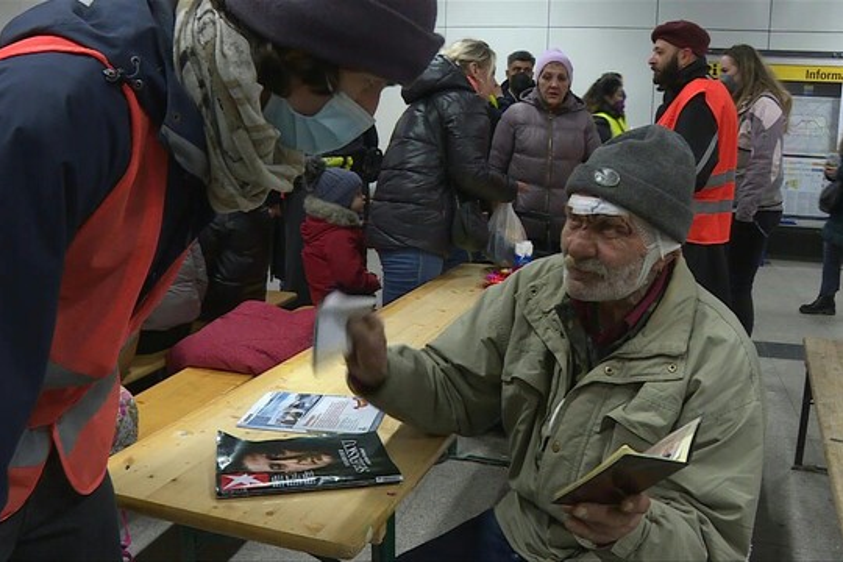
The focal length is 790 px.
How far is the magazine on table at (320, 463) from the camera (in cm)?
167.3
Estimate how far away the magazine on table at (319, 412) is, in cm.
196.6
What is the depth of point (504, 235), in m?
3.887
